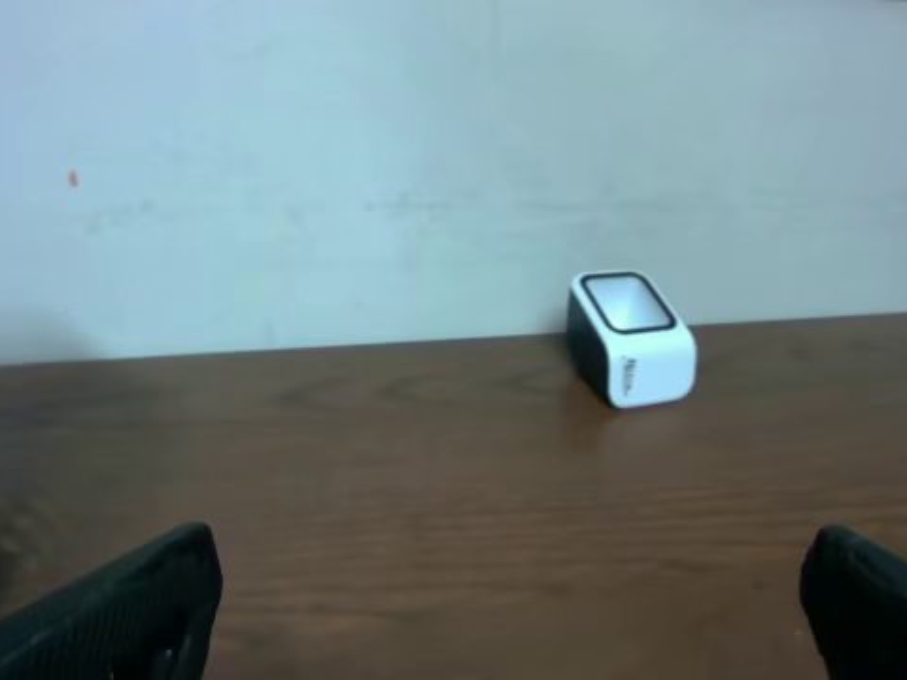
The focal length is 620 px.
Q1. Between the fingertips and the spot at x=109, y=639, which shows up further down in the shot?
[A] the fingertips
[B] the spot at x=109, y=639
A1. B

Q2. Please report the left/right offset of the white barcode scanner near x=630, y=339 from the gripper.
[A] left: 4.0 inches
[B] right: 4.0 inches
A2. B

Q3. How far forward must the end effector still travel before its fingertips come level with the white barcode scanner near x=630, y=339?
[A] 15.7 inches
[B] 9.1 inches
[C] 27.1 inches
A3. A

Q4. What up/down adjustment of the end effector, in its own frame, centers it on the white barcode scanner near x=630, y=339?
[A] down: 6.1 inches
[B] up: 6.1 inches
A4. A

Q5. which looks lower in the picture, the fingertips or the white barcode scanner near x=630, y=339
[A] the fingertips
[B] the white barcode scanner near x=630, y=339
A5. A

